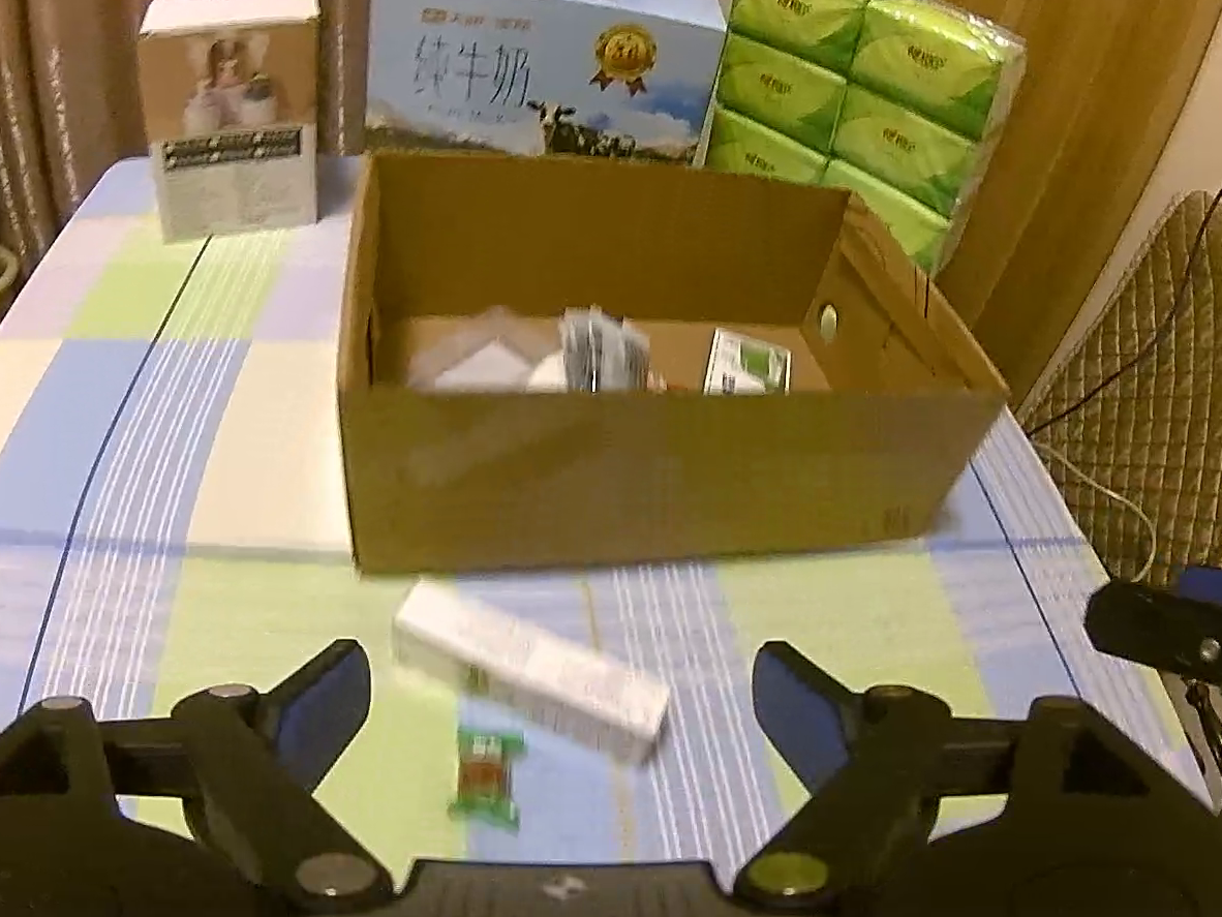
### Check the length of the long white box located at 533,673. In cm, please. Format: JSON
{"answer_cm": 12.7}

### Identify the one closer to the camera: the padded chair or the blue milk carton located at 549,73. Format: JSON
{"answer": "blue milk carton"}

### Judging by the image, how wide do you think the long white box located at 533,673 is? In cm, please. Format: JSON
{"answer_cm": 3.9}

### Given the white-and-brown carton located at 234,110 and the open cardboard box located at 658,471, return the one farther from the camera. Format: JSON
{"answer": "white-and-brown carton"}

